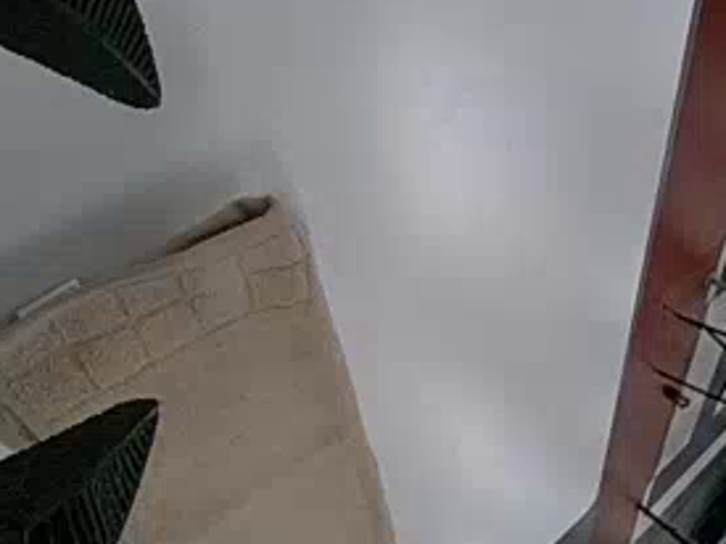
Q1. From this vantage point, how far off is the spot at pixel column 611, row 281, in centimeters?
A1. 59.2cm.

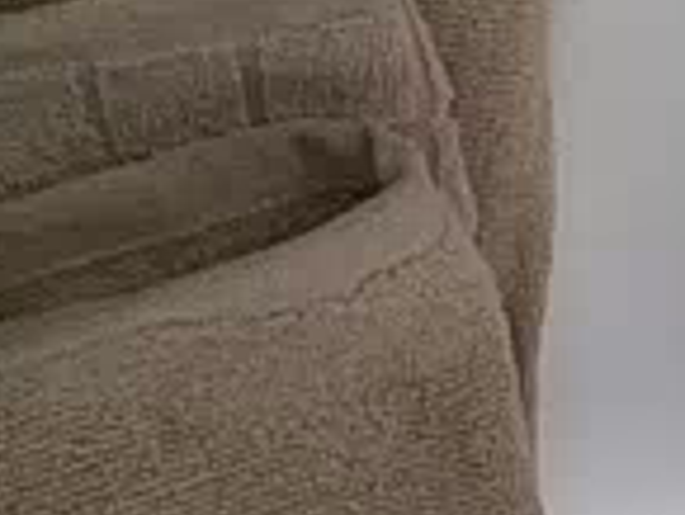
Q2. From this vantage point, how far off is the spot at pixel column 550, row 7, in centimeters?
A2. 24.6cm.

